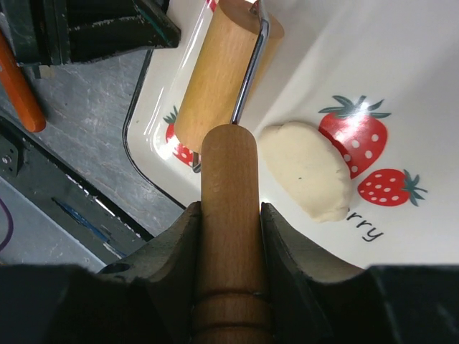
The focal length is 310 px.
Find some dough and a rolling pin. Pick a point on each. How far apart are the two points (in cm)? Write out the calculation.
Dough: pixel (308, 168), depth: about 22.9 cm
Rolling pin: pixel (223, 59), depth: about 16.6 cm
Offset across the image: about 8.3 cm
Depth offset = 22.9 - 16.6 = 6.3 cm
Straight-line distance = sqrt(offset across the image^2 + depth offset^2) = sqrt(8.3^2 + 6.3^2) = 10.4 cm
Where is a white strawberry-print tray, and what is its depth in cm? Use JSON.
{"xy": [407, 74], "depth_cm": 18.2}
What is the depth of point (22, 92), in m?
0.323
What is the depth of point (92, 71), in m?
0.286
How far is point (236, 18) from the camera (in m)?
0.156
